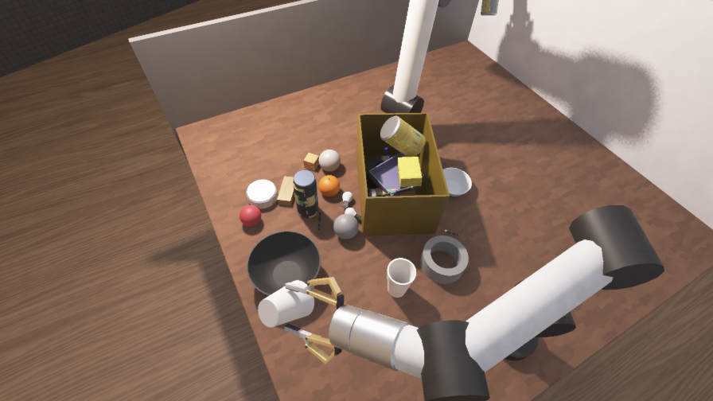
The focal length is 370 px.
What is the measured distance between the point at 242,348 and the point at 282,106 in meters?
1.10

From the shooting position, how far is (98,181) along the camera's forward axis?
7.333ft

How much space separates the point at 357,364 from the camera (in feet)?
2.66

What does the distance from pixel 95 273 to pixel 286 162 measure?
1412 mm

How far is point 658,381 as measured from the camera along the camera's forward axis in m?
1.66

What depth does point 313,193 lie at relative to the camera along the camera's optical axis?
0.95 metres

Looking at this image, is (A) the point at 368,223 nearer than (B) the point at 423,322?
No

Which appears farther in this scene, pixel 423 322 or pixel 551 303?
pixel 423 322

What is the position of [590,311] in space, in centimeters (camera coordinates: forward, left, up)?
(90.0, -56.9, -27.0)

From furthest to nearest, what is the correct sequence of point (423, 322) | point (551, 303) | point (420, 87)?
point (420, 87)
point (423, 322)
point (551, 303)

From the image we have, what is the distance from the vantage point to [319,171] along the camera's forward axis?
113.9 cm

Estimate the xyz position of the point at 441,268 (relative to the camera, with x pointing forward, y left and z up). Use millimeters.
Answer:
(902, -206, -166)

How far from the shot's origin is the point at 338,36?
1282 millimetres

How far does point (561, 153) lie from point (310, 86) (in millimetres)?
901

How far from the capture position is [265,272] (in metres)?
0.92

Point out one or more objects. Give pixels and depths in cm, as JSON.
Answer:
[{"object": "cup", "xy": [285, 306], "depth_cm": 63.4}, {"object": "ball", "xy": [345, 226], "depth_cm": 94.9}, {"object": "bowl", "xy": [457, 181], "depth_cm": 112.6}, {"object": "can", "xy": [262, 193], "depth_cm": 103.6}]

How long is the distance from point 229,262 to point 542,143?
1.05 meters

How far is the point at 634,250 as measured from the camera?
47.7cm
